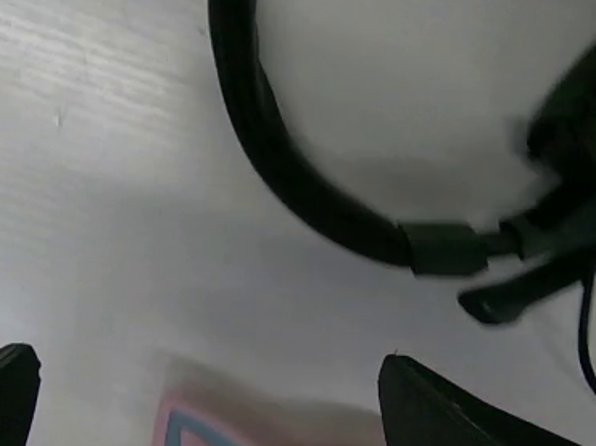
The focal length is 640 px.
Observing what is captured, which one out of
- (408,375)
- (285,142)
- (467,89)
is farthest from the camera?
(467,89)

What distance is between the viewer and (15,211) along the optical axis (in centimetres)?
22.5

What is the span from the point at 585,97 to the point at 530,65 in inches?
1.32

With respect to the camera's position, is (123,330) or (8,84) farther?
(123,330)

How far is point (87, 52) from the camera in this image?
21.9 centimetres

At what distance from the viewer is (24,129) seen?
22.1 cm

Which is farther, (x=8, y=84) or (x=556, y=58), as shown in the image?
(x=556, y=58)

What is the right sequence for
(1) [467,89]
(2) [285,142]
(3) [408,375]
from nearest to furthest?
1. (3) [408,375]
2. (2) [285,142]
3. (1) [467,89]

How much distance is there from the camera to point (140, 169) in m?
0.228

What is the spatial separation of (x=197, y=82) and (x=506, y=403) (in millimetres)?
176

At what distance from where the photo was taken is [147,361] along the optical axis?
24.1 centimetres

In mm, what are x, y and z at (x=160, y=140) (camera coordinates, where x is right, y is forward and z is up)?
(-50, 227, 29)

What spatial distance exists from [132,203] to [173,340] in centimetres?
5.5

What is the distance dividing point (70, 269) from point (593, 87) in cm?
18.8

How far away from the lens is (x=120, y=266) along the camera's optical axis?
23.3 cm

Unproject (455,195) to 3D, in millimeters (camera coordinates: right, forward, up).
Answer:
(57, 244, 9)

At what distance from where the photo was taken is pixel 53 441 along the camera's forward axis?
0.242m

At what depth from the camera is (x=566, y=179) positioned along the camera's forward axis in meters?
0.216

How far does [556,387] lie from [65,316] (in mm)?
200

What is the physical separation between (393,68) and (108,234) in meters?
0.118

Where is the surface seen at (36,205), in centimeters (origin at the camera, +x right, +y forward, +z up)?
(-9.6, 22.6, 0.7)

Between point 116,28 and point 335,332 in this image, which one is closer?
point 116,28

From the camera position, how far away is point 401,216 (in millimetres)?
243
